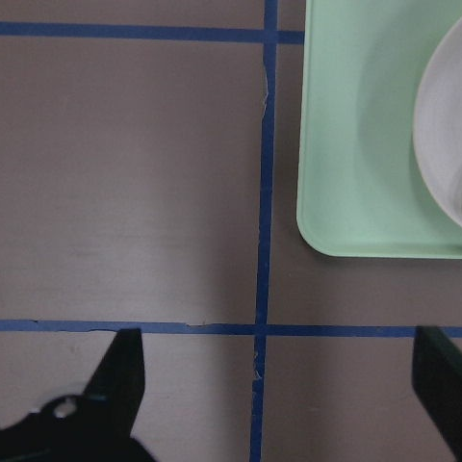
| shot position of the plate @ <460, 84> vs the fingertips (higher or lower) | higher |
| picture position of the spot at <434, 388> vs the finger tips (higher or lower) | lower |
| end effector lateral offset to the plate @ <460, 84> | right: 14.5 cm |
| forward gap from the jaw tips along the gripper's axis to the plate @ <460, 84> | 20.6 cm |
